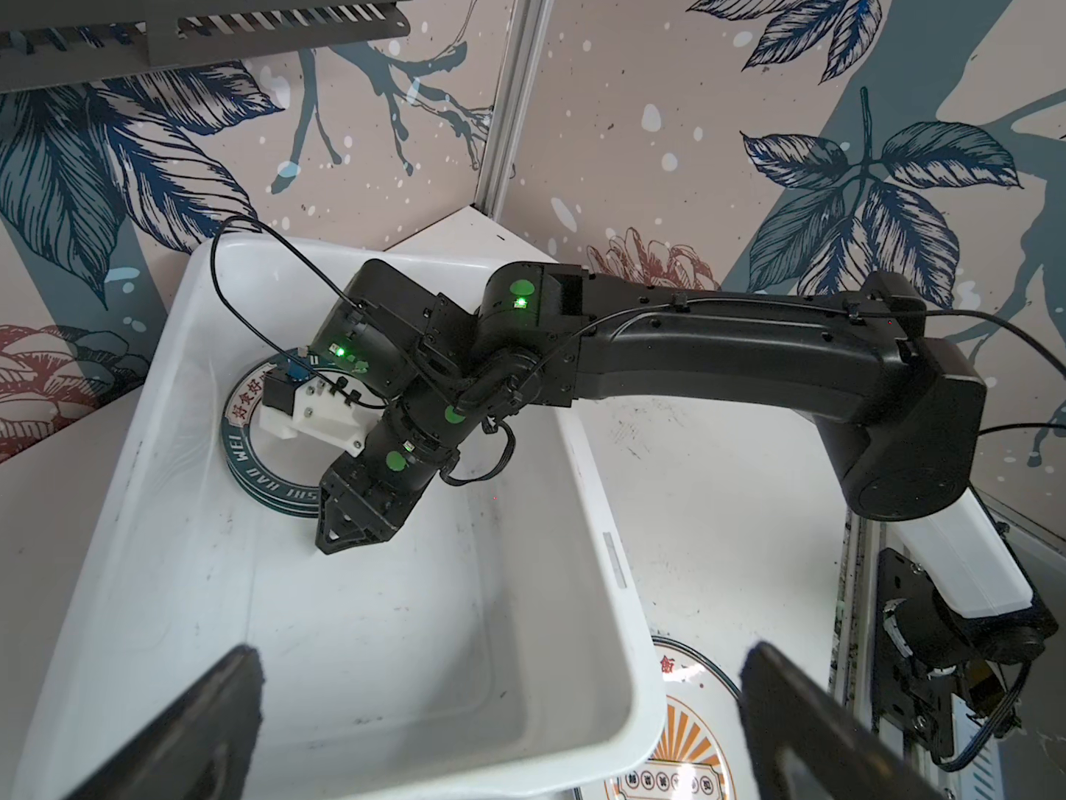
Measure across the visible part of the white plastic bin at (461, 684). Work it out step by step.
Actual size ≈ 33.0 cm
Edge pixels: (95, 533), (660, 724)
Apparent size = √((660 - 95)² + (724 - 533)²) = 596 px
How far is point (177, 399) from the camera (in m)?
0.35
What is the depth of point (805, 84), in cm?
58.2
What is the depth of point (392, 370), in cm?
31.1
